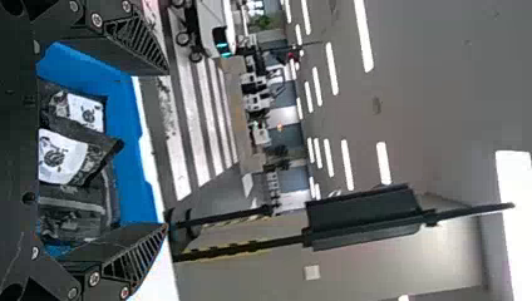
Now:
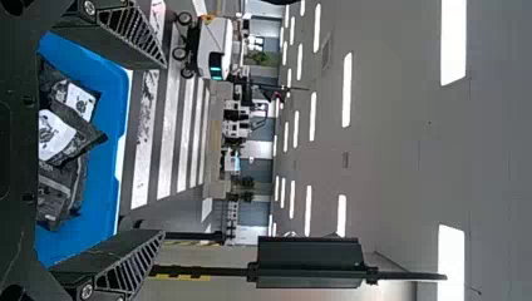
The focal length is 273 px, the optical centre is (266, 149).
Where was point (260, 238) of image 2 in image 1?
[307, 204]
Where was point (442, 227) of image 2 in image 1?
[499, 154]
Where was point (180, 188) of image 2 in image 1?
[218, 171]
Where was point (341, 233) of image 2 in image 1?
[388, 181]
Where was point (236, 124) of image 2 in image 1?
[256, 96]
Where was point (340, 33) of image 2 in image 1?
out of view
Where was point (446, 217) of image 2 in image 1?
[503, 141]
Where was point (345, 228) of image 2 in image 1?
[391, 175]
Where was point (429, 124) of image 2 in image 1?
[466, 44]
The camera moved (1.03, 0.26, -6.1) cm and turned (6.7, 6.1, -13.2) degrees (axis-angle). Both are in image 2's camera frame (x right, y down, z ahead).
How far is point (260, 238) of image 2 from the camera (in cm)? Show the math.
Same point in image 1: (307, 204)
Lens distortion: small
Corrected for the turn = (307, 204) rotated by (-6.7, -6.1, 13.2) degrees = (261, 242)
Disparity in y = 242 - 238 = 4 px, too small to triangulate
Depth: about 184.7 cm
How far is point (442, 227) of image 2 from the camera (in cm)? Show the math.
Same point in image 1: (499, 154)
Lens distortion: small
Corrected for the turn = (499, 154) rotated by (-6.7, -6.1, 13.2) degrees = (447, 231)
Disparity in x = 447 - 442 = 5 px, too small to triangulate
Depth: about 225.3 cm
